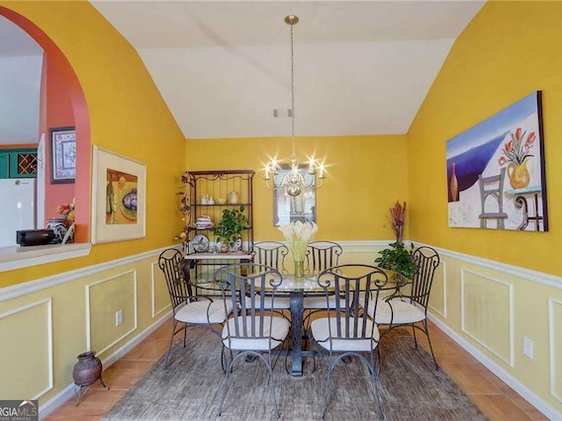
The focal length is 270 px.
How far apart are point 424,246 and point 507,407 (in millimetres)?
1896

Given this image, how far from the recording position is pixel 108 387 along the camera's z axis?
221cm

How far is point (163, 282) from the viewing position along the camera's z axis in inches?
140

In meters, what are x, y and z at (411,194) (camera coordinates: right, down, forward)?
(1.95, -0.24, 4.02)

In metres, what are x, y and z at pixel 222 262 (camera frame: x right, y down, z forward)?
(-0.89, 0.79, 4.24)

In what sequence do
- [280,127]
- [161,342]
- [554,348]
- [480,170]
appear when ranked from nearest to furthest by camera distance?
[554,348] < [480,170] < [161,342] < [280,127]

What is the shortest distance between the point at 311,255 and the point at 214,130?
2381mm

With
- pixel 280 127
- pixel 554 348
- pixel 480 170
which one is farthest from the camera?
pixel 280 127

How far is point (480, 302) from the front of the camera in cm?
241

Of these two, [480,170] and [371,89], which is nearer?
[480,170]

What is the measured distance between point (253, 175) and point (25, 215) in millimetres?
3326

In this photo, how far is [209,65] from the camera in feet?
10.6

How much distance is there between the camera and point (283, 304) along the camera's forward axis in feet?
8.91

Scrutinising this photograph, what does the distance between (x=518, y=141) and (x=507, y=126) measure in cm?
19

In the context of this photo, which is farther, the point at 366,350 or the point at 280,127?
the point at 280,127

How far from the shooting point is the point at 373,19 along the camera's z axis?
2526 mm

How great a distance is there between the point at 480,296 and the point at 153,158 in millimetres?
3736

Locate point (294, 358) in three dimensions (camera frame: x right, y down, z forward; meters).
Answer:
(0.12, 1.24, 2.29)

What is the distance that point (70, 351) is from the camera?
2.12 metres

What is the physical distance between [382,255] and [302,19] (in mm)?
3069

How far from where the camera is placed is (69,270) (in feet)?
6.99

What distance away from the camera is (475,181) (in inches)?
96.1

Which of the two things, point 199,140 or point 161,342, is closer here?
point 161,342
